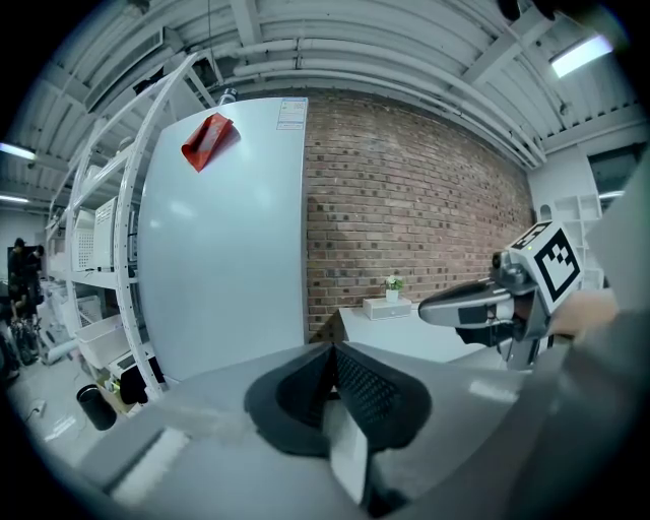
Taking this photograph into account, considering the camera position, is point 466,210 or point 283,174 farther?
point 466,210

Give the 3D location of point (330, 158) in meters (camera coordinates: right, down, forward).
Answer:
(0.007, -0.700, 0.896)

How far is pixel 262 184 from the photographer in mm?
298

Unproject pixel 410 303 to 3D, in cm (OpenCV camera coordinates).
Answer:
(44.7, 21.5, 76.9)

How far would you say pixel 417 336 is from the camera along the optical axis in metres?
0.560

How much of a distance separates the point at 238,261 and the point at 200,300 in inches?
5.65

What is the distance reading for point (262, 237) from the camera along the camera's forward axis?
306 millimetres

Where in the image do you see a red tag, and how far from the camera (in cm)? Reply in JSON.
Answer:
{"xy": [208, 141], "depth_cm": 25.4}

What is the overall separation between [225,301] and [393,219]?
3.287 ft

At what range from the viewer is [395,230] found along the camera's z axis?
0.957m

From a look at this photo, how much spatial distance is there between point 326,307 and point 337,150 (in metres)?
1.047

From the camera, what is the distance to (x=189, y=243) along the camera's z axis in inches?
11.27

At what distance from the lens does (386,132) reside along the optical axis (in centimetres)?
91.6

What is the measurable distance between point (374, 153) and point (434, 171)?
0.519 metres

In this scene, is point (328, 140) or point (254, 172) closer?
point (254, 172)

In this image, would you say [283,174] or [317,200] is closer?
[283,174]

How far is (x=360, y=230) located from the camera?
0.936 metres

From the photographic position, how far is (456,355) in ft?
1.328
